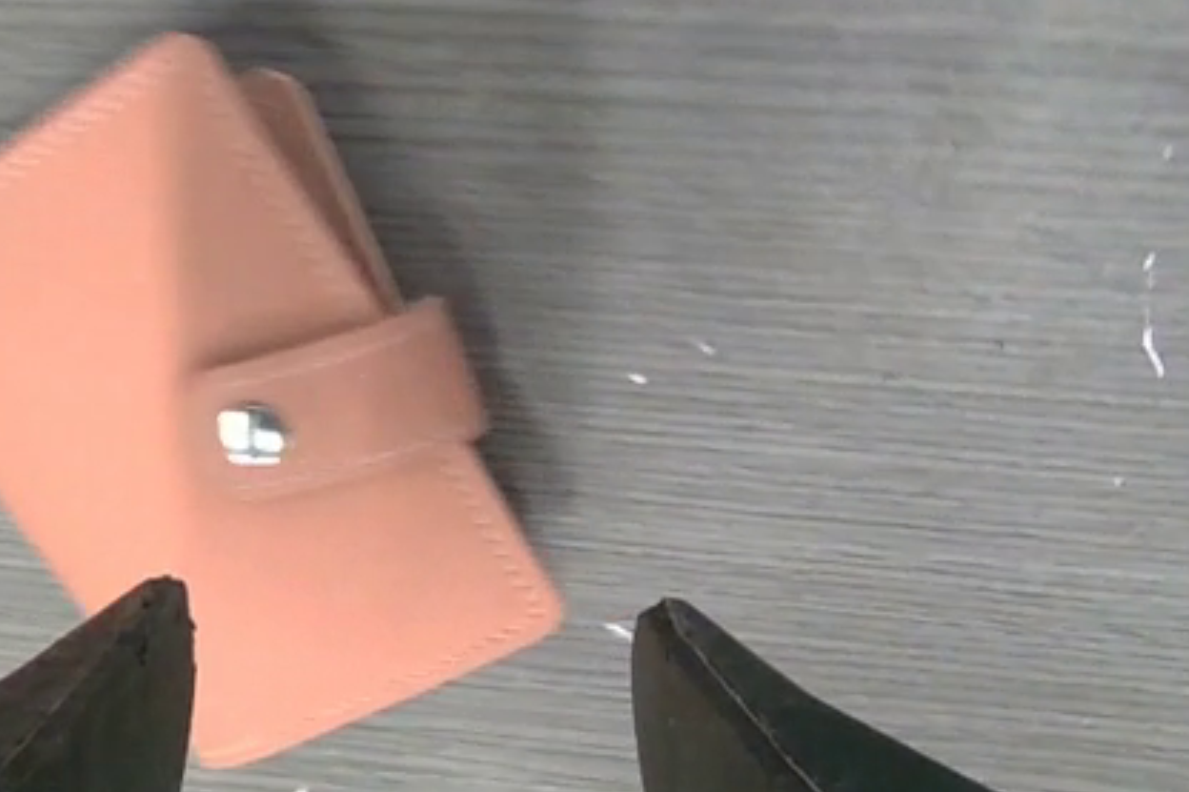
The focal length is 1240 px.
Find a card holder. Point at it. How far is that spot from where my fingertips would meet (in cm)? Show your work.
Where the fingertips would meet: at (410, 610), depth ≈ 14.9 cm
Card holder: at (190, 381), depth ≈ 18.5 cm
Forward = object depth − fingertip depth = 18.5 − 14.9 = 3.6 cm
Right of the fingertips ≈ -3.4 cm
Down from the fingertips ≈ -3.0 cm
Distance = √(forward² + right² + down²) = √(3.6² + (-3.4)² + (-3.0)²) = 5.8 cm
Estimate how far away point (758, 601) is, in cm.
21.8
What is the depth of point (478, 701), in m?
0.236
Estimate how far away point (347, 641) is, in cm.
20.4
